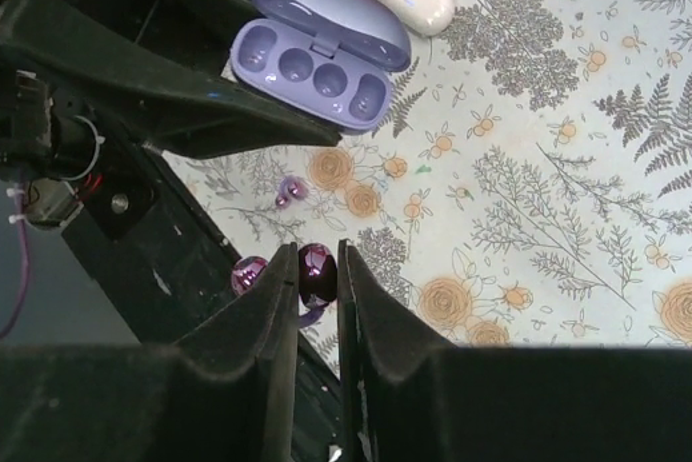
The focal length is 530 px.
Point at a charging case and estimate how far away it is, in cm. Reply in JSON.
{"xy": [322, 52], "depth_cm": 19.9}
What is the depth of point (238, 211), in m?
0.479
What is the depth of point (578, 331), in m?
0.382
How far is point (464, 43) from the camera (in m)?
0.433
